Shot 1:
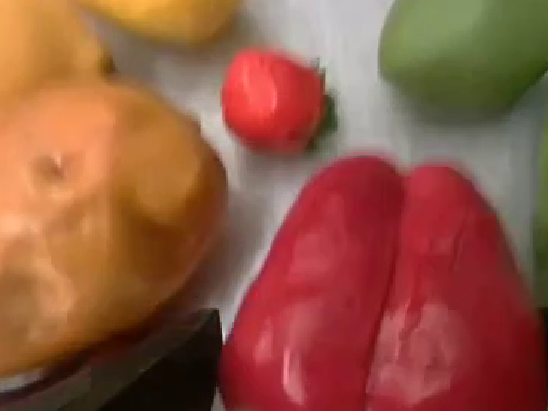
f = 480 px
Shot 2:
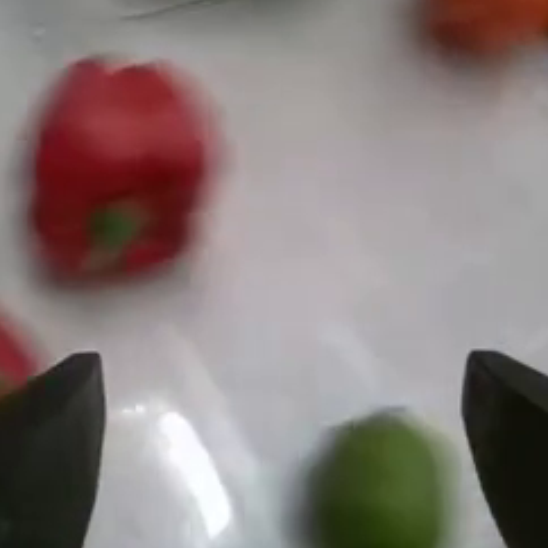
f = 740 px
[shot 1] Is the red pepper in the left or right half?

right

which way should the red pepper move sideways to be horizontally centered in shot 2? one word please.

right

